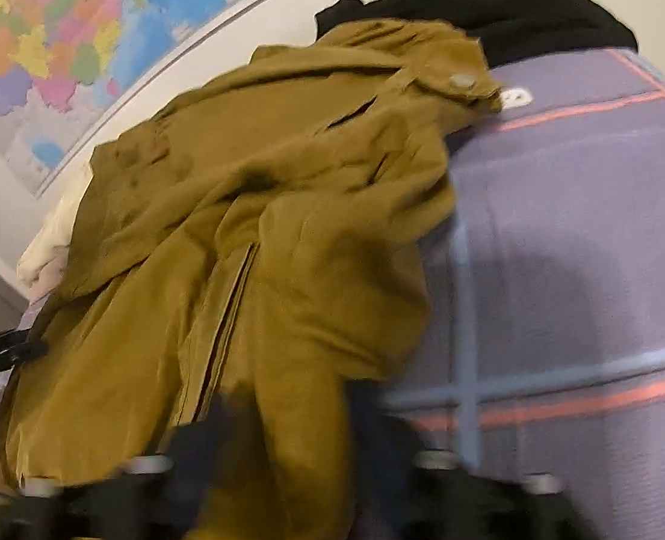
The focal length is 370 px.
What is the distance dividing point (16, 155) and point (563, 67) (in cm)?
105.2

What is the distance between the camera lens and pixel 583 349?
9.8 cm

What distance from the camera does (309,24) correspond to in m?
0.431

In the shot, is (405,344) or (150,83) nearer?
(405,344)

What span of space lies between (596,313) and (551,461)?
0.163ft

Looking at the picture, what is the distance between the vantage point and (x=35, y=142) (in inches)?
24.52

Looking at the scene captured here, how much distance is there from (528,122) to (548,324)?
5.01 inches

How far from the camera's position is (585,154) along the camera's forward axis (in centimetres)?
14.2

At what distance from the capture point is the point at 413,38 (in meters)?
0.234

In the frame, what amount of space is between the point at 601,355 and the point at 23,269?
0.785 meters

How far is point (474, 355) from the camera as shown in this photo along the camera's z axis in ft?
0.390

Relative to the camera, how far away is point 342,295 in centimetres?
11.5

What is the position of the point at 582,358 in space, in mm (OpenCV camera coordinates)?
(80, 25, 96)

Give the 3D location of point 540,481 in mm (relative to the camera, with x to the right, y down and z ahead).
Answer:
(49, 46, 65)

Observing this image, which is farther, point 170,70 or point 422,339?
point 170,70

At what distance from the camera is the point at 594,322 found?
0.100m

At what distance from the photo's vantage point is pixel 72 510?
0.175ft

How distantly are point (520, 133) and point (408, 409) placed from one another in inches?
6.08

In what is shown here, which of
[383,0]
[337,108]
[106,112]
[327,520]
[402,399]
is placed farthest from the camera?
[106,112]

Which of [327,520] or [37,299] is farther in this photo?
[37,299]

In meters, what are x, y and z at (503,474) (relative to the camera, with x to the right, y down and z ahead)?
(0.052, 0.057, 0.089)

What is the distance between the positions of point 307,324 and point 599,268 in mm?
105

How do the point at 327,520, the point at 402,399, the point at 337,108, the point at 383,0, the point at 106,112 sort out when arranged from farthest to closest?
the point at 106,112 → the point at 383,0 → the point at 337,108 → the point at 402,399 → the point at 327,520
